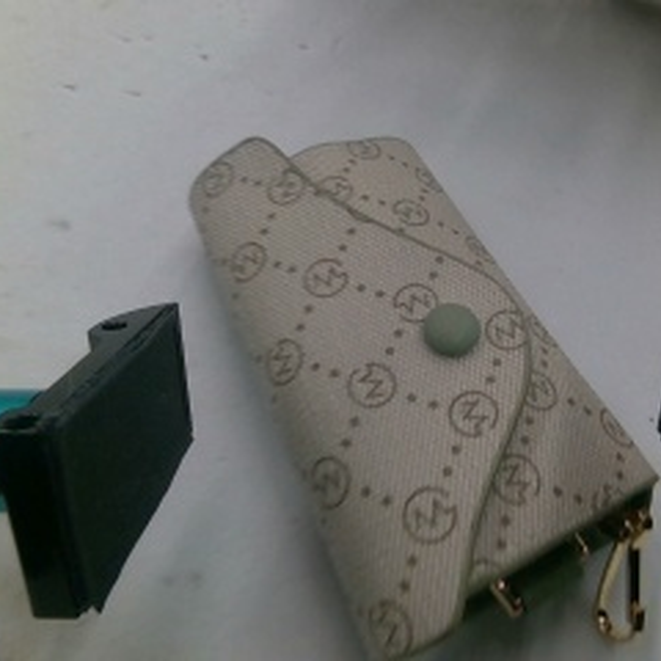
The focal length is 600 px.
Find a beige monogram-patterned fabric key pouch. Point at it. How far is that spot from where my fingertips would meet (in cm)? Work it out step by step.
Where the fingertips would meet: at (423, 370), depth ≈ 11.4 cm
Beige monogram-patterned fabric key pouch: at (472, 461), depth ≈ 9.7 cm
Forward = object depth - fingertip depth = 9.7 - 11.4 = -1.7 cm
Right of the fingertips ≈ 0.7 cm
Down from the fingertips ≈ 1.4 cm
Total distance = √(forward² + right² + down²) = √((-1.7)² + 0.7² + 1.4²) = 2.3 cm
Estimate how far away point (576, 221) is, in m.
0.173
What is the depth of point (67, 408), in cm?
6.6
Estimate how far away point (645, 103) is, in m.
0.210
